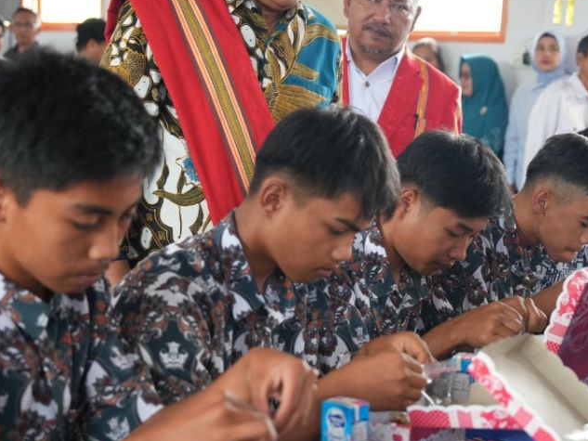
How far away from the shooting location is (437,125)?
10.2ft

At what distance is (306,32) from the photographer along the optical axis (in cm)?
248

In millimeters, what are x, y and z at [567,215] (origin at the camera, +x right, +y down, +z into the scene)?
(716, -13, 2592)

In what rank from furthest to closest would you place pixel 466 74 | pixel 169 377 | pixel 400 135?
pixel 466 74 > pixel 400 135 > pixel 169 377

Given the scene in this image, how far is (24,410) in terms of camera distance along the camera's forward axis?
131 cm

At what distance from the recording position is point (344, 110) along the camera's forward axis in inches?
70.0

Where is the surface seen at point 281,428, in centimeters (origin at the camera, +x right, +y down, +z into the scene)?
(-2, 28, 134)

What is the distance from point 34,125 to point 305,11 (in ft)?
4.36

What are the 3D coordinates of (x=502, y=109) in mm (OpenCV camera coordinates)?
(1458, -784, 6971)

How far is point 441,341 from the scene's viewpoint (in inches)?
80.0

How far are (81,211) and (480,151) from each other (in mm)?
1172

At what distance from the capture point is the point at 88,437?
143 cm

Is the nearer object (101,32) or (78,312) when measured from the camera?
(78,312)

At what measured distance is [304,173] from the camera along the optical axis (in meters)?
1.67

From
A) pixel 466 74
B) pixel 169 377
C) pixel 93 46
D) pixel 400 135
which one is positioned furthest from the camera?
pixel 466 74

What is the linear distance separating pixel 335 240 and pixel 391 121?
56.9 inches

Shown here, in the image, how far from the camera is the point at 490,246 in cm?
263

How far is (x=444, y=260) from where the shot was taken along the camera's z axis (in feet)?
7.22

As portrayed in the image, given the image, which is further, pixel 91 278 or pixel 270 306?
pixel 270 306

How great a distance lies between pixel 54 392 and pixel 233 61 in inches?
44.2

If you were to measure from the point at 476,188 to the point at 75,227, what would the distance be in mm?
1075

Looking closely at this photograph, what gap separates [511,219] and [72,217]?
5.49 feet

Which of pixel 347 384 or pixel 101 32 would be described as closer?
pixel 347 384
